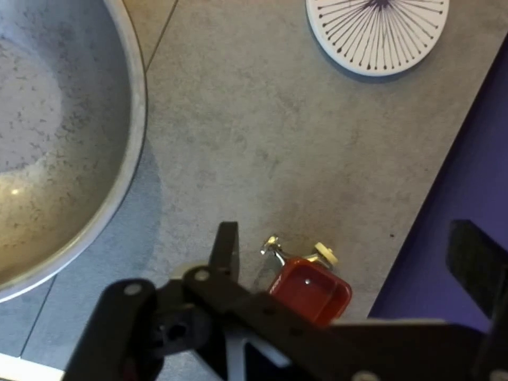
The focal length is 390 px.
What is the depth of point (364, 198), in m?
0.29
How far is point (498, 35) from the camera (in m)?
0.29
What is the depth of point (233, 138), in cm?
26.6
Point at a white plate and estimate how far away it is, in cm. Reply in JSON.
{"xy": [379, 40], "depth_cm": 26.8}
